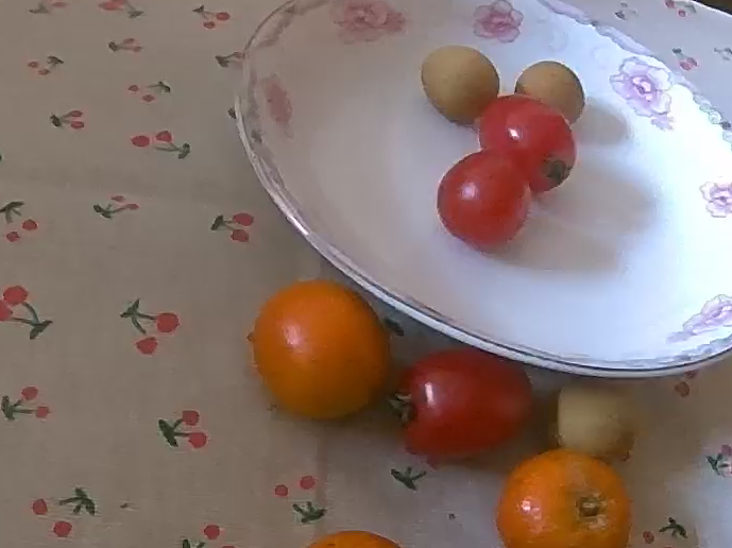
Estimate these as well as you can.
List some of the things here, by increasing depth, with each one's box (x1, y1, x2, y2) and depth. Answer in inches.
- red cherry tomato: [394, 347, 532, 459], 7.5 in
- red cherry tomato: [437, 151, 532, 250], 8.7 in
- red cherry tomato: [476, 95, 576, 194], 9.3 in
- brown longan fruit: [421, 45, 500, 125], 10.0 in
- brown longan fruit: [514, 59, 585, 123], 10.4 in

